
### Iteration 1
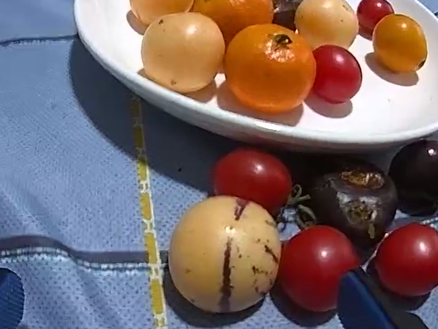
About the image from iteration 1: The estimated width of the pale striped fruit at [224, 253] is 0.038 meters.

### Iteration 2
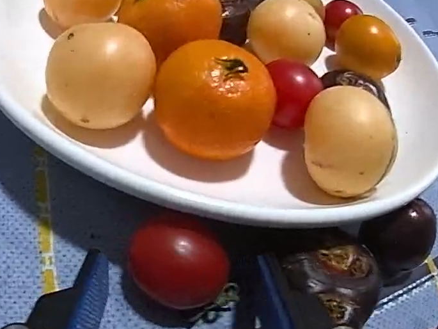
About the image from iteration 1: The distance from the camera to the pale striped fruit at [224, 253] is 0.120 meters.
